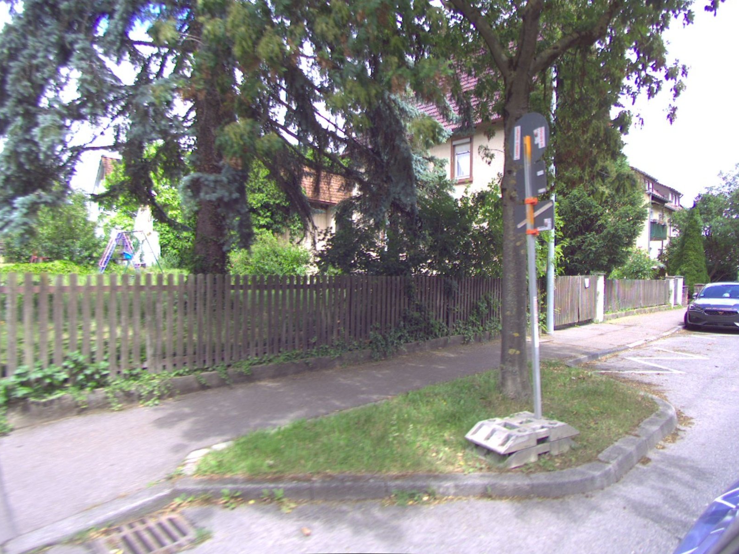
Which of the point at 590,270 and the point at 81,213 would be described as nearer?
the point at 590,270

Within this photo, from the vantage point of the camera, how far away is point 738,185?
1056 inches

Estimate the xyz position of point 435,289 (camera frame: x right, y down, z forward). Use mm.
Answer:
(1212, 220, 8409)

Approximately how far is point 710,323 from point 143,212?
15.5 m

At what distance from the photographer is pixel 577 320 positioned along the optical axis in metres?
13.8

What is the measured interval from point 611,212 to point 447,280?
8354mm

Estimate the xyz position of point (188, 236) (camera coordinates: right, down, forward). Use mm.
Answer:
(-10463, -2258, 26313)

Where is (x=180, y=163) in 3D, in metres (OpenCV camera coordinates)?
(-2.45, -1.42, 5.89)

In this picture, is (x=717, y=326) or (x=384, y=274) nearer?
(x=384, y=274)

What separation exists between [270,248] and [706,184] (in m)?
27.9

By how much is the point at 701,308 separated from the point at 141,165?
1565 centimetres

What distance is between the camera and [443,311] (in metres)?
8.99

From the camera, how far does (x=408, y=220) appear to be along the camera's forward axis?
883 cm

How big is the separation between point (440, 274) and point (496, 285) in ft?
6.57

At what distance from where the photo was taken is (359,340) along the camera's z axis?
7038mm

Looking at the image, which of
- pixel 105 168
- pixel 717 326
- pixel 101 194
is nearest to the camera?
pixel 105 168

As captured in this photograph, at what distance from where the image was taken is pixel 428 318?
828cm

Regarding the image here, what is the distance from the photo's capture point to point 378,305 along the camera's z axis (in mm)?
8023

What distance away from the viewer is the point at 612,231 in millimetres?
14357

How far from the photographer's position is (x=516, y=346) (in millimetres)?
8841

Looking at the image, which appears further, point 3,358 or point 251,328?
point 251,328

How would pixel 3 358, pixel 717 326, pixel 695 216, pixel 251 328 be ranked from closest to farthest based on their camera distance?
1. pixel 3 358
2. pixel 251 328
3. pixel 717 326
4. pixel 695 216

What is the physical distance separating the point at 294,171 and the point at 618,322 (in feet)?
35.6
